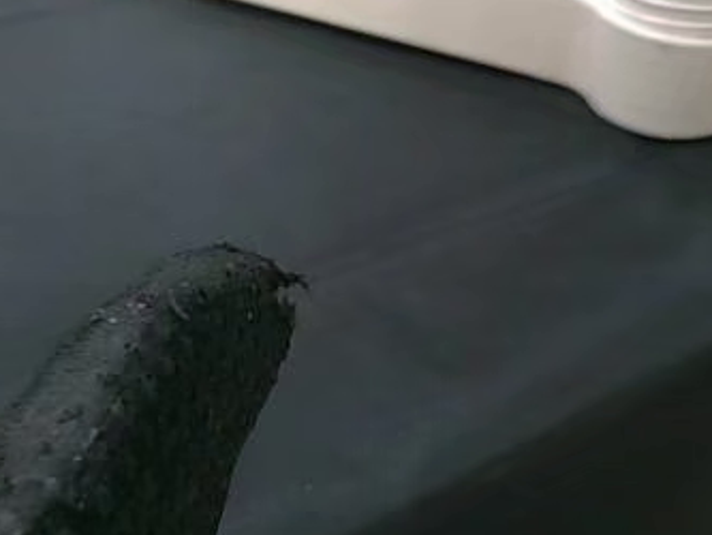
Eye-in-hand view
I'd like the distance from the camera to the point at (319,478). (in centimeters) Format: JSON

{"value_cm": 20.0}

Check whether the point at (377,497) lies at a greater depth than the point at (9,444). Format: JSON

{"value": true}

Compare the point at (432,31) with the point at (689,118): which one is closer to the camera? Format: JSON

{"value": "point at (689,118)"}

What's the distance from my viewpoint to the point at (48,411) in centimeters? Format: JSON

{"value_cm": 6.9}

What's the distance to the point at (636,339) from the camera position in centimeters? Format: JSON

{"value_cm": 23.2}

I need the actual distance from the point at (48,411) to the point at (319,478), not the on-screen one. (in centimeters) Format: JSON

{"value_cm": 13.7}

